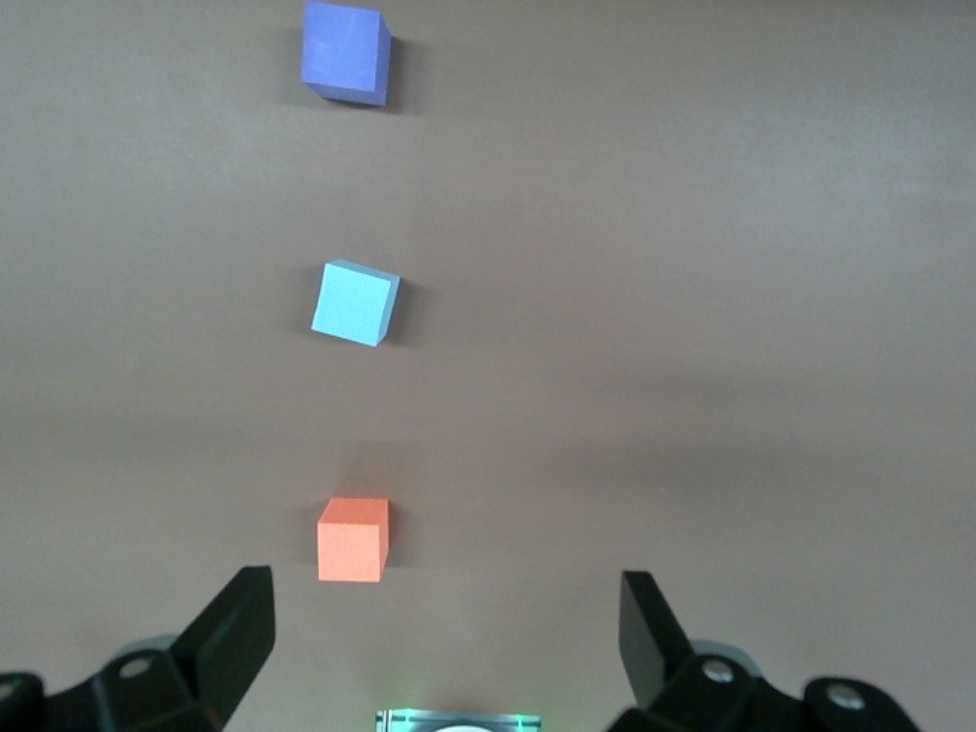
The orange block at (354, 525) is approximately 6.8 centimetres in width.
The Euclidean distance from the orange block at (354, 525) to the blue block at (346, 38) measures 43.2 centimetres.
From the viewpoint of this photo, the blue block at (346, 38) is 47.0 centimetres away.
